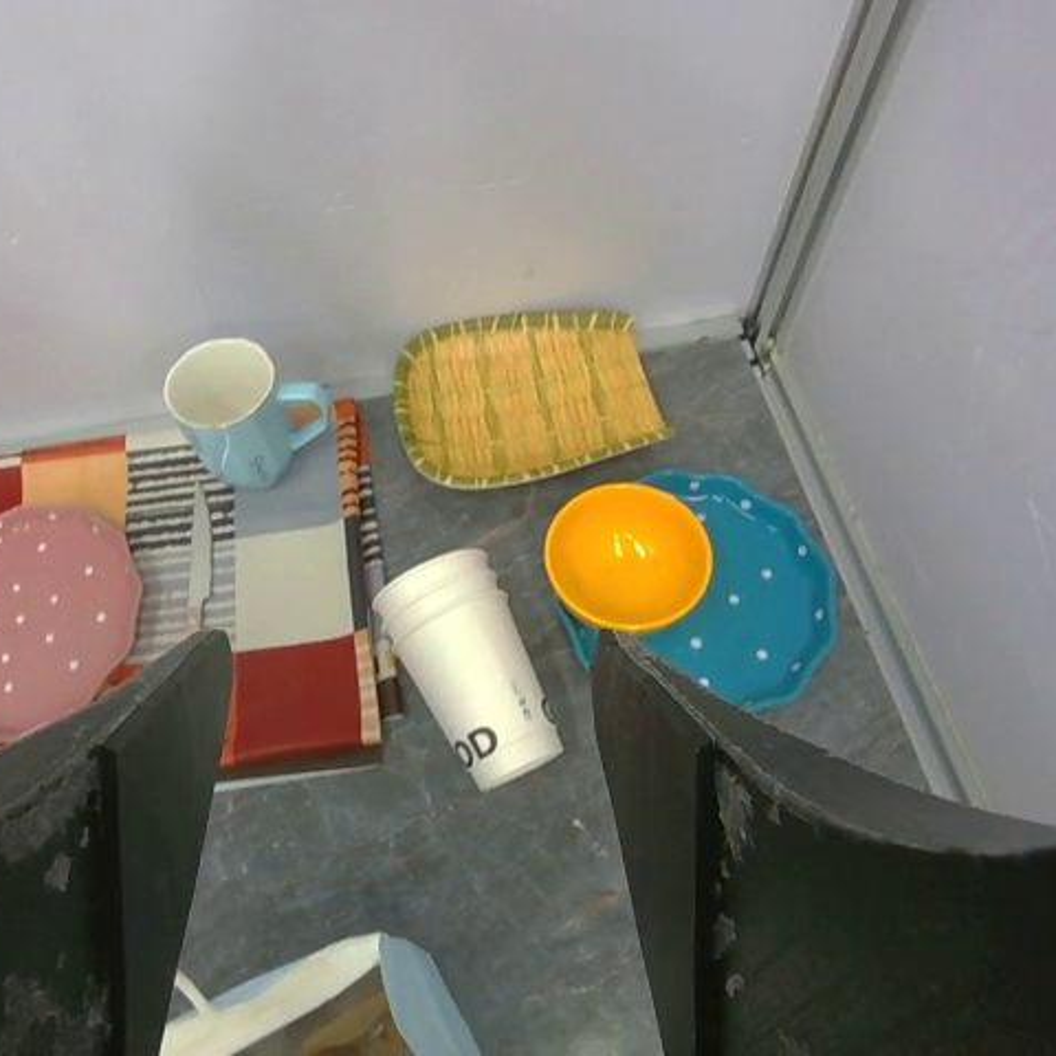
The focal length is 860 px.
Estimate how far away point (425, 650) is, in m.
0.561
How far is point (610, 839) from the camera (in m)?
0.562
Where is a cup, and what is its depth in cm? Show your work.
Location: (227, 397)
Edges: (185, 355), (293, 452)
Size in the image = √((293 − 185)² + (452 − 355)²) = 145 px
True size ≈ 10.9 cm
Depth = focal length × true size ÷ size in the image = 860 × 10.9 ÷ 145 = 64.6 cm
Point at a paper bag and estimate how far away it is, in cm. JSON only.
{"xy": [403, 1006], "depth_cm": 31.1}
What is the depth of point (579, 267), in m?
0.705
